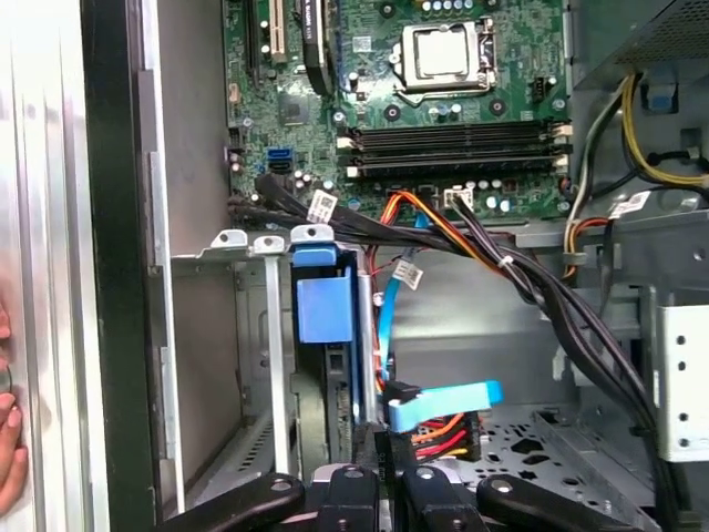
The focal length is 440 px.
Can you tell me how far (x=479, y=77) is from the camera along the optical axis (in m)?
0.310

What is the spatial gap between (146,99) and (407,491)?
0.164 meters

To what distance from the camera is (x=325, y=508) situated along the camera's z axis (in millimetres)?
97

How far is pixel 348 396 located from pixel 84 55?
16.8 centimetres

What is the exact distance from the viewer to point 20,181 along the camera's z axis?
346mm

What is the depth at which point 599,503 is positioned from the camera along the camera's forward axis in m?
0.214

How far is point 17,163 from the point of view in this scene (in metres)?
0.346

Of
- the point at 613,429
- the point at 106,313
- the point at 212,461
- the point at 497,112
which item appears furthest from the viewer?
the point at 497,112

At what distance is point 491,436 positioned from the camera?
0.304 metres

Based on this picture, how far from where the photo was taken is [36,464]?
1.149 feet

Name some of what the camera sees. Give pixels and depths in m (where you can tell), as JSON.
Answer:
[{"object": "disk", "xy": [326, 331], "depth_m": 0.178}, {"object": "light blue flat cable", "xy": [443, 401]}]

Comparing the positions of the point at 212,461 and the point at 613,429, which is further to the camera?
the point at 613,429

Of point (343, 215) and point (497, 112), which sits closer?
point (343, 215)

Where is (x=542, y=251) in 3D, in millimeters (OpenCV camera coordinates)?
(139, -15, 323)

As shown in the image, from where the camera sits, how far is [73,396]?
34.8 centimetres

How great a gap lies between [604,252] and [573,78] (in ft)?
0.484

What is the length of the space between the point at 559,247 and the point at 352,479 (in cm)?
26.7

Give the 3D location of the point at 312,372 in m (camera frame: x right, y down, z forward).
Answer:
(-0.018, 0.043, 0.184)
